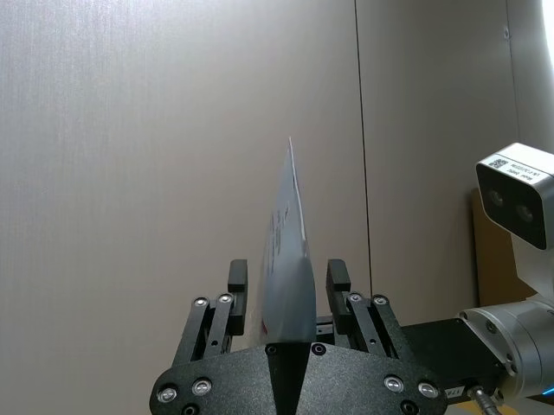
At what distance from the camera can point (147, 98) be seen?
15.64 inches

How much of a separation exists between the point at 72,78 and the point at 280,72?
300 mm

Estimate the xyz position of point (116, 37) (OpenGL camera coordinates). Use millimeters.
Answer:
(-180, 194, -381)

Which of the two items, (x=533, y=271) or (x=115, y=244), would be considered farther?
(x=115, y=244)

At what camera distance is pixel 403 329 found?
0.229m

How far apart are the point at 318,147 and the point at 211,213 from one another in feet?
0.772

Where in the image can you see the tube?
(287, 259)

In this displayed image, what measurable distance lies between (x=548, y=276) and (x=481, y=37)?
121.7cm

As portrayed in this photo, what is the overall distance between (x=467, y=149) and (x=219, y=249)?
2.725 ft

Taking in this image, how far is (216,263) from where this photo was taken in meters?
0.435

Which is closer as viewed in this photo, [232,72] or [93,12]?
[93,12]

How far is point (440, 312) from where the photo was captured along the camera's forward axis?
0.781 metres

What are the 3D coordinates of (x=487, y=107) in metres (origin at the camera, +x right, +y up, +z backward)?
(0.679, 0.326, -1.083)

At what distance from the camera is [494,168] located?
0.168m

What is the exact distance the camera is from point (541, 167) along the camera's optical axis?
0.158m

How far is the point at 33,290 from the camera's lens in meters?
0.310

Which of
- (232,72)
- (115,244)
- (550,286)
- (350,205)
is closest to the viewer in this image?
(550,286)

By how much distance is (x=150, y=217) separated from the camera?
387 mm
